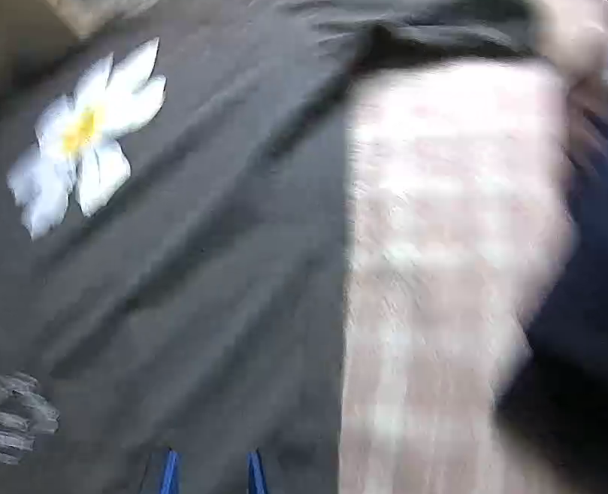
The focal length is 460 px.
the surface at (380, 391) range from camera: 8.1 inches
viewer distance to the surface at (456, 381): 7.7 inches
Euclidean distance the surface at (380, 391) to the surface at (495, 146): 5.9 inches
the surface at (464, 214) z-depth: 9.1 inches
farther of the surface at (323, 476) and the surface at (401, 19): The surface at (401, 19)
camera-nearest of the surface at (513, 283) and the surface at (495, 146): The surface at (513, 283)
